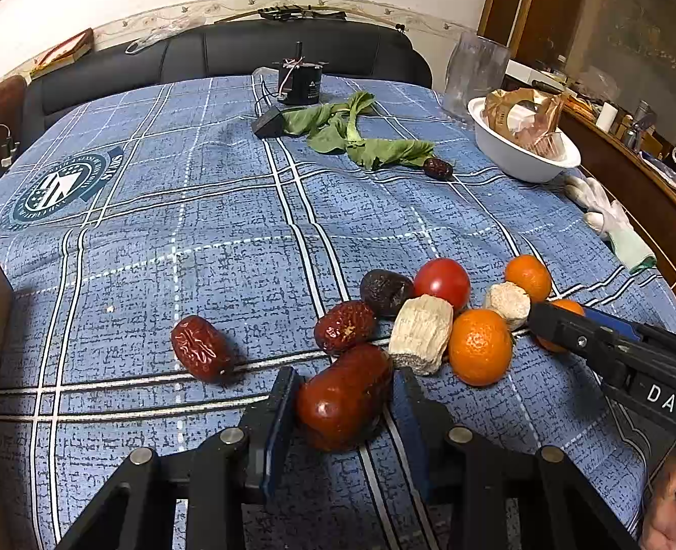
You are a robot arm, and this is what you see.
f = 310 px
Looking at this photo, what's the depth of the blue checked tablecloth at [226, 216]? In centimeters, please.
approximately 19.3cm

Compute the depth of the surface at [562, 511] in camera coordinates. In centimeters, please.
approximately 4.0cm

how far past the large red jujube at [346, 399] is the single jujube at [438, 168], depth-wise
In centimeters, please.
approximately 16.0cm

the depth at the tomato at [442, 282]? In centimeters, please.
approximately 14.4cm

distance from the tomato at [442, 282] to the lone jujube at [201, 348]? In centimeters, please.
approximately 11.2cm

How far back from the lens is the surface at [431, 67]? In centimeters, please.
approximately 121.8cm

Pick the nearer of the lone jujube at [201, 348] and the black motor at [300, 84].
the lone jujube

